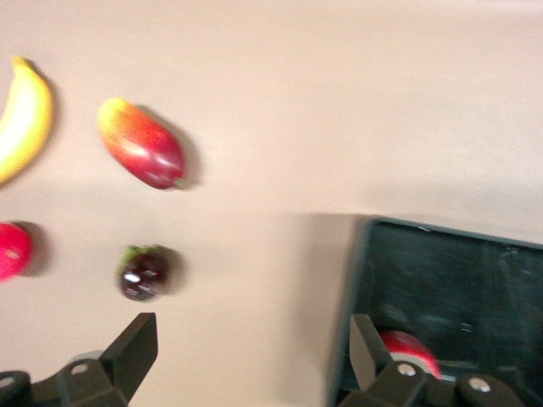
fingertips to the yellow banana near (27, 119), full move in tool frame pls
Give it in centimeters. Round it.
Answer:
left: 29 cm; up: 15 cm; forward: 25 cm
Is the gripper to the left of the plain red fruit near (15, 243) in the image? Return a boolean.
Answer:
false
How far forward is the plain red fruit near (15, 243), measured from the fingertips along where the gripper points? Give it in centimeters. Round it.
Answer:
about 24 cm
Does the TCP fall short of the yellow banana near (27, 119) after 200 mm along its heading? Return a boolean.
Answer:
true
